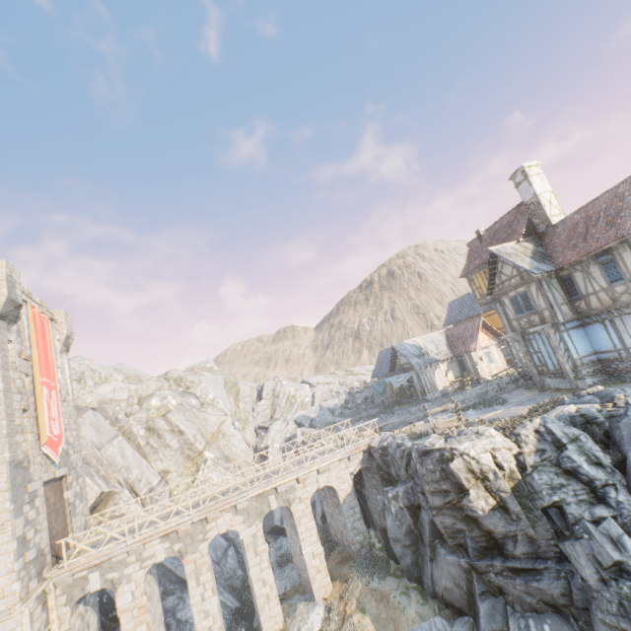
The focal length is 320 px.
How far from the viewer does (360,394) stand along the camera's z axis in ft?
143

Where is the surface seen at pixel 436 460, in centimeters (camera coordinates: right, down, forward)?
(569, 685, 1486)

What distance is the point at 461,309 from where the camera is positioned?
130ft

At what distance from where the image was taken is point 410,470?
16.9 m

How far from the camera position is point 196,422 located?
3422 centimetres

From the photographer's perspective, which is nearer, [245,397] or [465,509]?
[465,509]

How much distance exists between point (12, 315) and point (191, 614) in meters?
20.3

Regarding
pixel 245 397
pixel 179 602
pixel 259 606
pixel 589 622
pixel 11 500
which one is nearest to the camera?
pixel 589 622

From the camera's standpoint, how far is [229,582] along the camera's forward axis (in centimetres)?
2338

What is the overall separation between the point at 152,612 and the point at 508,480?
18380 mm

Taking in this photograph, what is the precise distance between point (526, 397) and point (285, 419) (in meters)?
25.8

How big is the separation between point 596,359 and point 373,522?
712 inches

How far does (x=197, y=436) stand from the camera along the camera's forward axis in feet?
108

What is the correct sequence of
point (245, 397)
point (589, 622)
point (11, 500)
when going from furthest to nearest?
point (245, 397) → point (11, 500) → point (589, 622)

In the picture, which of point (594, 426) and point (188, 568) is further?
point (188, 568)

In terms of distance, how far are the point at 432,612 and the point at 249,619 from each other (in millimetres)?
12202

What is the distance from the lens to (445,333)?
37188mm

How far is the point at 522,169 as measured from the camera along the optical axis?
21875 millimetres

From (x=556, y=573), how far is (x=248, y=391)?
37064 millimetres

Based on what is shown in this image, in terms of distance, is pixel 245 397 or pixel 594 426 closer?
pixel 594 426

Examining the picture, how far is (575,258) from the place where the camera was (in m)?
17.6

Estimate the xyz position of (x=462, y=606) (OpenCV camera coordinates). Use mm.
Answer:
(6468, 12784, 13844)

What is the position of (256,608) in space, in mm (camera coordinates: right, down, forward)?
(-3370, 16851, 18125)
